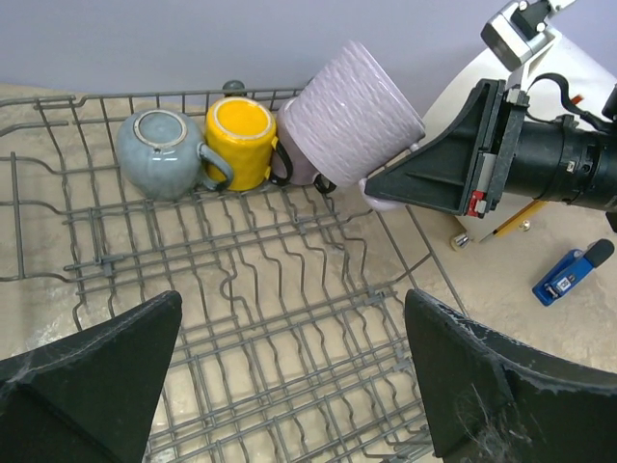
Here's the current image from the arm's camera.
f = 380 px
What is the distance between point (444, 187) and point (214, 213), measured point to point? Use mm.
293 mm.

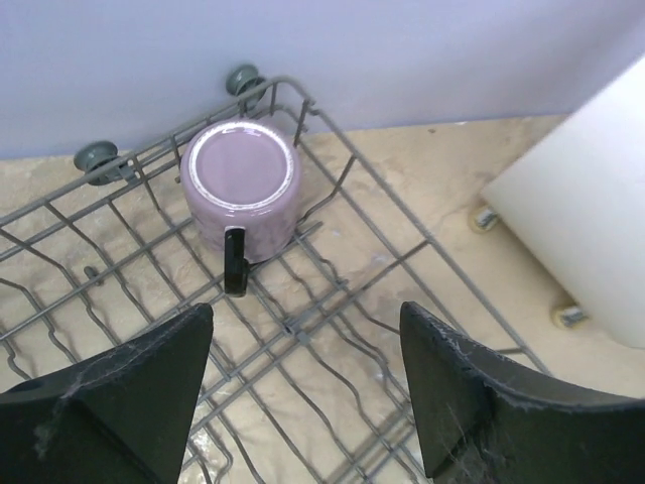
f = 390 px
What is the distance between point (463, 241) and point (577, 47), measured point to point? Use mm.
211 mm.

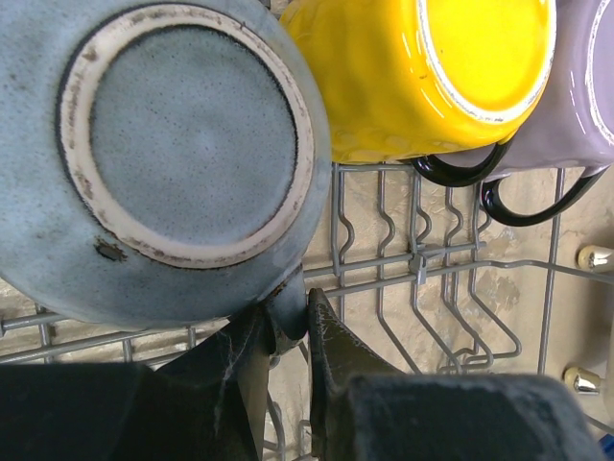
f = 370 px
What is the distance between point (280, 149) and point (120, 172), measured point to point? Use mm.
40 mm.

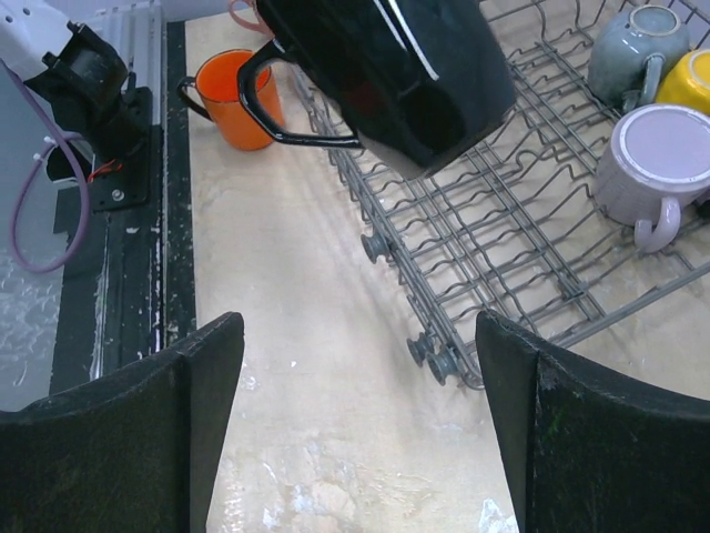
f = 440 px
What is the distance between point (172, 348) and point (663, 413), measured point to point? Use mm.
102 mm.

